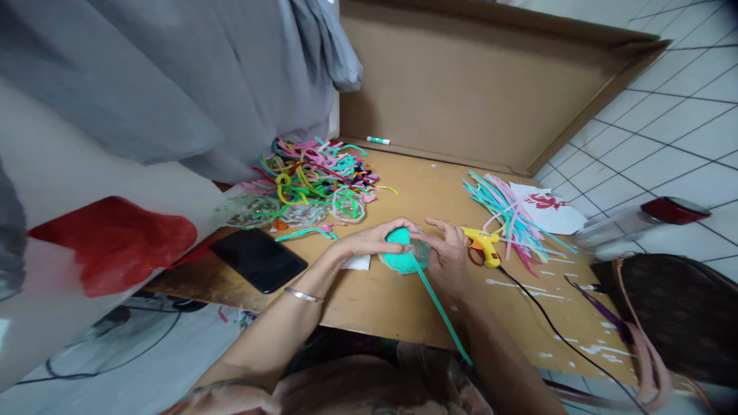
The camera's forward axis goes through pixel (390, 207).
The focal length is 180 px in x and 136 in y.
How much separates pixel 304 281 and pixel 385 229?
151 mm

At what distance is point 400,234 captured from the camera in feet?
1.022

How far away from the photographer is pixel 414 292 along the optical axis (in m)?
0.324

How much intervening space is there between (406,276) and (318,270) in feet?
0.550

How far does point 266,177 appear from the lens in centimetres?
38.1

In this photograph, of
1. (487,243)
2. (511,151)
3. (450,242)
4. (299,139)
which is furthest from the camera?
(511,151)

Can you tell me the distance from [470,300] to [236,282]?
0.370 metres

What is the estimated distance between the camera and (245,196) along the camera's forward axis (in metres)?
0.377

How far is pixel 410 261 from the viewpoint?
288mm

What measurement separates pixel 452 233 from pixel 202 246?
0.443 metres

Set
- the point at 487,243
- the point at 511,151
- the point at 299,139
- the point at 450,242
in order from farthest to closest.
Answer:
the point at 511,151 > the point at 299,139 > the point at 487,243 > the point at 450,242

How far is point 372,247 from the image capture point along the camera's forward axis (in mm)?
270

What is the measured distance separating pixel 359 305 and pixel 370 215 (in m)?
0.246

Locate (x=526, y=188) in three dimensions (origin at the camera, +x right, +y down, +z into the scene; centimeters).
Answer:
(50.4, -9.4, 66.6)

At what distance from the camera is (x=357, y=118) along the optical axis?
0.729 meters

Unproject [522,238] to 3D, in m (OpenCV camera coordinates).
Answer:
(0.324, 0.101, 0.439)

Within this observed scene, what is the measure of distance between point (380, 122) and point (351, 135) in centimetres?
13.9

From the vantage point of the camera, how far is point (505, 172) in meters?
0.746

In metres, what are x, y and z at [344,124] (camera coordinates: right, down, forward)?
(-0.186, -0.453, 0.741)

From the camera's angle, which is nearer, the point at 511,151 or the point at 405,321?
the point at 405,321

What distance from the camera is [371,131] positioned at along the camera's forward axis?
0.749 m
